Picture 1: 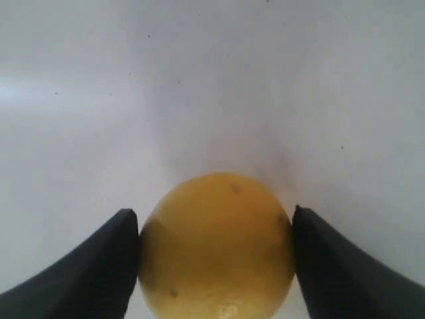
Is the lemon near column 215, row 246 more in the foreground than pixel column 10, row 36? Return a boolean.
true
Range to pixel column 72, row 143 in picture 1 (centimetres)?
20.3
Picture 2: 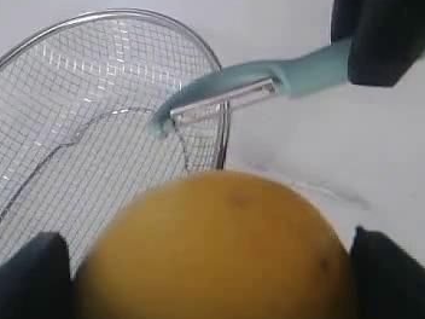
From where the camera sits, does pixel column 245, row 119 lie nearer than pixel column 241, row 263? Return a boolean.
false
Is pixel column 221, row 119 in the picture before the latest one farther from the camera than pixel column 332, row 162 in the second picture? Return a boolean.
false
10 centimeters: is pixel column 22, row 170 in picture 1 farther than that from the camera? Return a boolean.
true
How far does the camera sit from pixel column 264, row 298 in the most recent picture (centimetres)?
9.9
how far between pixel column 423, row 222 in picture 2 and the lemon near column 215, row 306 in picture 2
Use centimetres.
27.7
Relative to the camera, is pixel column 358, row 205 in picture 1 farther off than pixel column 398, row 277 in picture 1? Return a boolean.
true
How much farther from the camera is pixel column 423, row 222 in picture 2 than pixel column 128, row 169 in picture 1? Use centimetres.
16.6
